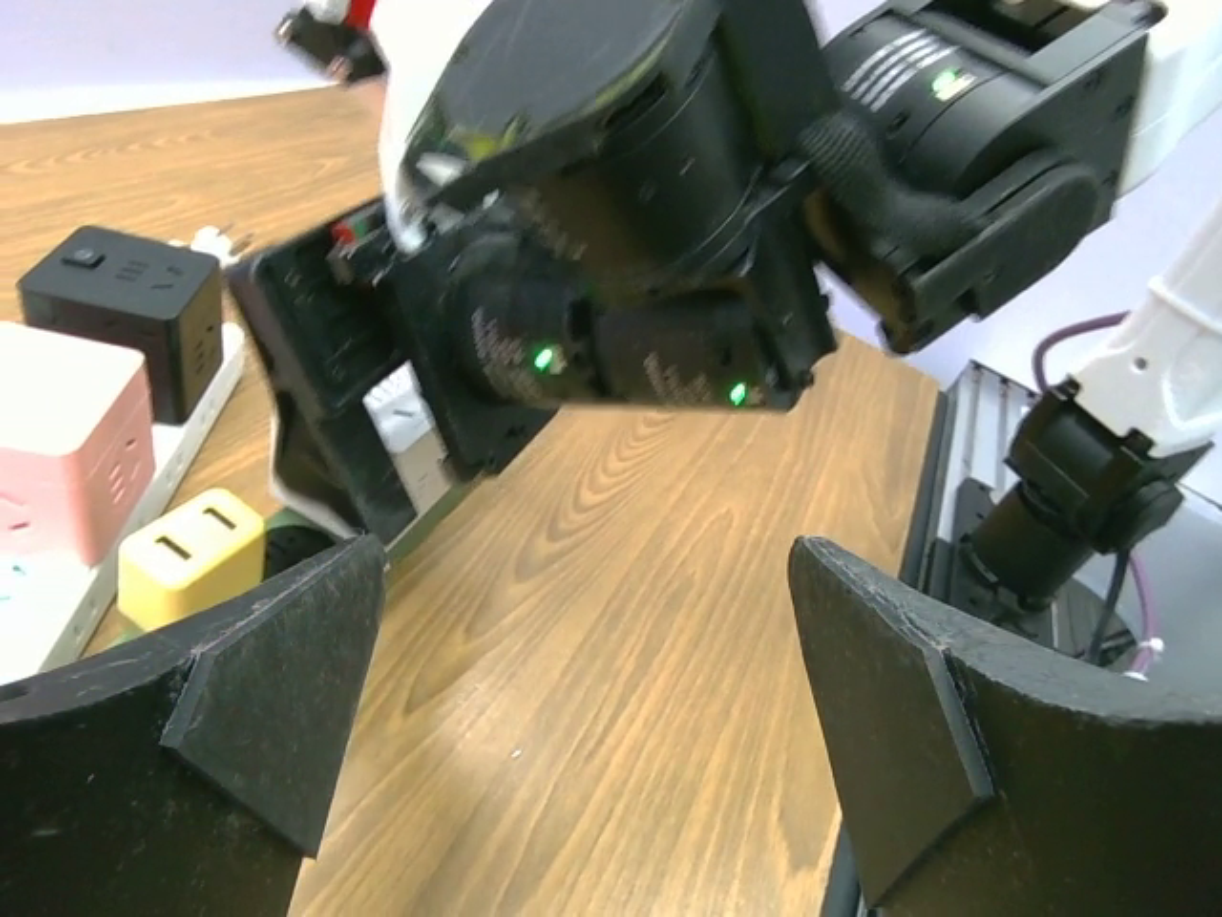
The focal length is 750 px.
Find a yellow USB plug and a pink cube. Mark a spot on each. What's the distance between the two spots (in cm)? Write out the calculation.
Yellow USB plug: at (193, 558), depth ~ 24.1 cm
Pink cube: at (73, 392), depth ~ 25.8 cm
Difference in the image plane ~ 7.6 cm
Depth difference = 25.8 - 24.1 = 1.7 cm
Total distance = sqrt(difference in the image plane**2 + depth difference**2) = sqrt(7.6**2 + 1.7**2) = 7.8 cm
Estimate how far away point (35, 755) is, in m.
0.060
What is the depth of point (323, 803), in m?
0.119
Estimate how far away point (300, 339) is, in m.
0.214
